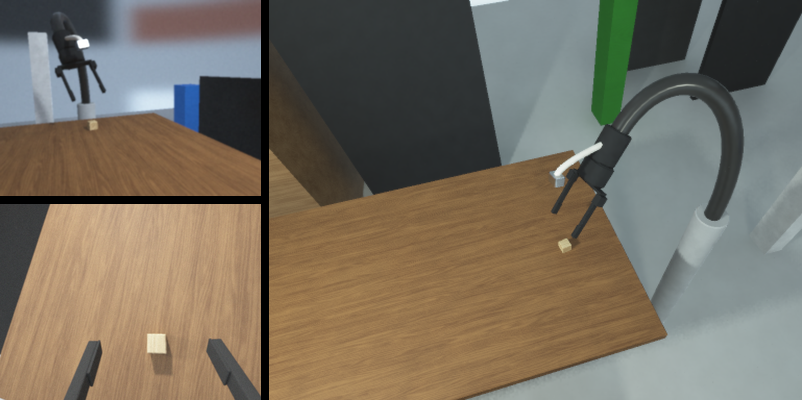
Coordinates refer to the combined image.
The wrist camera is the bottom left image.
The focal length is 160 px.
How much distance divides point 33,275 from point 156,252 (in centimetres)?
24.5

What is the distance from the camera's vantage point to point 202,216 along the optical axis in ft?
0.839

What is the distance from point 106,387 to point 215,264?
25.3 centimetres

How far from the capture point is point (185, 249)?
252mm

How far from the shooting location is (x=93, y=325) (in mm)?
266

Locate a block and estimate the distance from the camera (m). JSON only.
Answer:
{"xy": [156, 343], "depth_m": 0.210}

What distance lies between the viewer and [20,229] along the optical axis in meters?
0.528

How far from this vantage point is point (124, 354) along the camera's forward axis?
244mm

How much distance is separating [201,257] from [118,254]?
0.140m

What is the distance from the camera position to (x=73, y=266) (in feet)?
0.983

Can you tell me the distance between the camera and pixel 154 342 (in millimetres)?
212

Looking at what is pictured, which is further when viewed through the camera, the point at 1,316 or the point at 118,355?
the point at 1,316

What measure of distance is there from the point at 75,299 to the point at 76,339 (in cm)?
6.9

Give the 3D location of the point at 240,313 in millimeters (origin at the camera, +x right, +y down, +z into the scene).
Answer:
(157, 16, 214)

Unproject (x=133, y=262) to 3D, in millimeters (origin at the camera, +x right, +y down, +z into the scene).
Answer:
(5, -69, 271)

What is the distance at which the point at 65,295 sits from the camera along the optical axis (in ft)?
0.955
